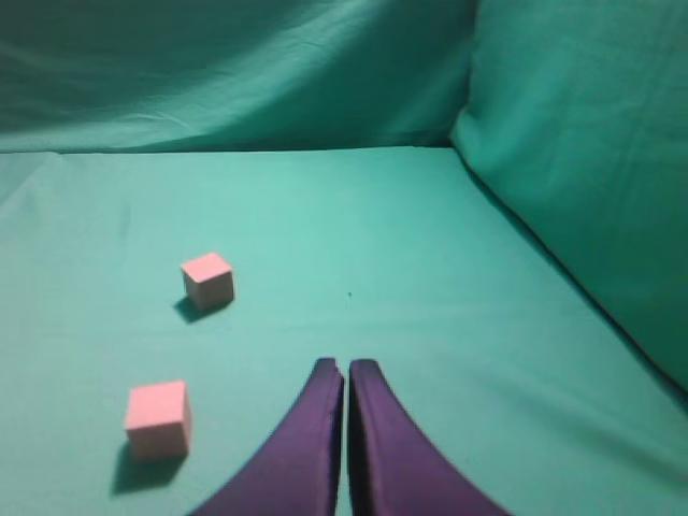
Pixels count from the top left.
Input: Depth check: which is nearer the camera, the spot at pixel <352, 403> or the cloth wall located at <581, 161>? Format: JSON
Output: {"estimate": "spot at pixel <352, 403>"}
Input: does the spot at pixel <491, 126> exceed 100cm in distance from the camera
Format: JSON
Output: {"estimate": false}
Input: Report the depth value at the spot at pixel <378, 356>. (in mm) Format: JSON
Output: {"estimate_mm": 381}
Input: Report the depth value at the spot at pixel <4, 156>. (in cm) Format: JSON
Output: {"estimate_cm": 70.2}
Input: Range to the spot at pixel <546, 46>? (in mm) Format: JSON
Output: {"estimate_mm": 506}
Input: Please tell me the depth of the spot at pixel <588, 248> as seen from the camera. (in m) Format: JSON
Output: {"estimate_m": 0.444}
